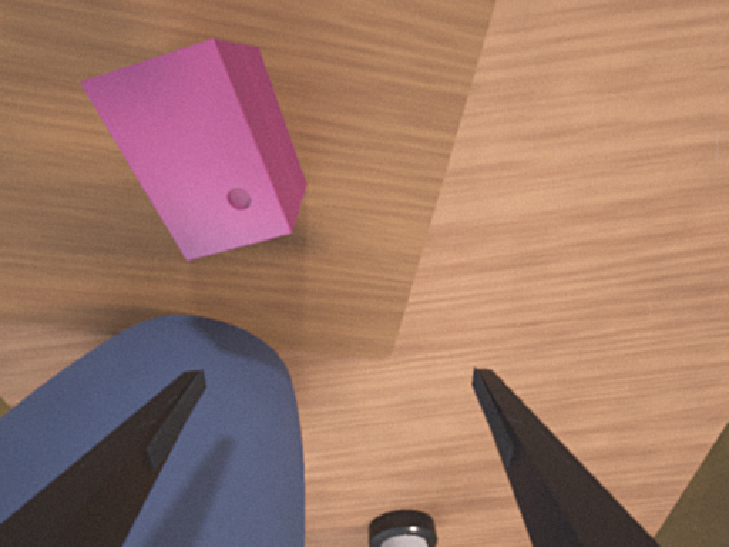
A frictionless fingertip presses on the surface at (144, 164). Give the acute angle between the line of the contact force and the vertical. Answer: 0 deg
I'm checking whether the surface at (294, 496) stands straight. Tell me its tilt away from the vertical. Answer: 5 deg
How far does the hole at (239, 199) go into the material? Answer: 3 mm
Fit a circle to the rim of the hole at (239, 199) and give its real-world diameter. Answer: 10 mm
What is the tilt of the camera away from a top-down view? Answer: 31 deg
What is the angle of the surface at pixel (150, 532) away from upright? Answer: 1 deg
